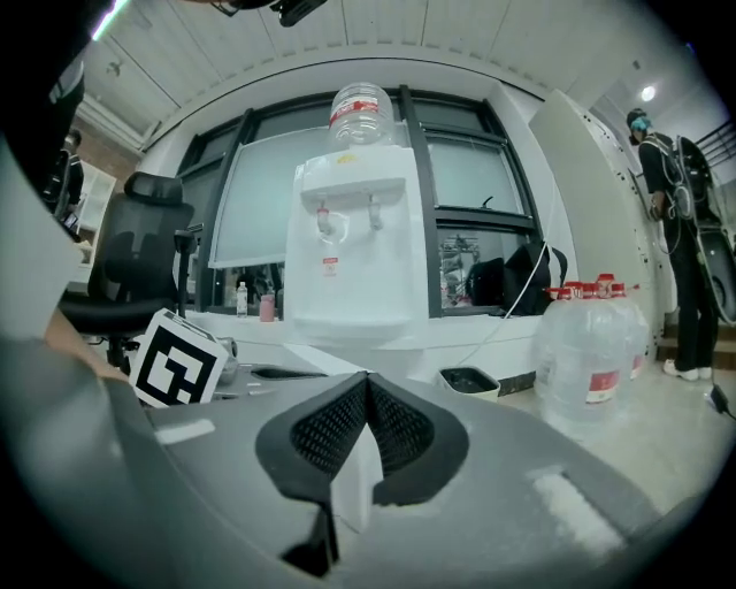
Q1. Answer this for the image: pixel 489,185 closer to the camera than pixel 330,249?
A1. Nope

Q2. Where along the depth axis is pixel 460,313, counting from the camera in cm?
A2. 98.5 centimetres

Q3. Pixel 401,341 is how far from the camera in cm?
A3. 30.3 centimetres

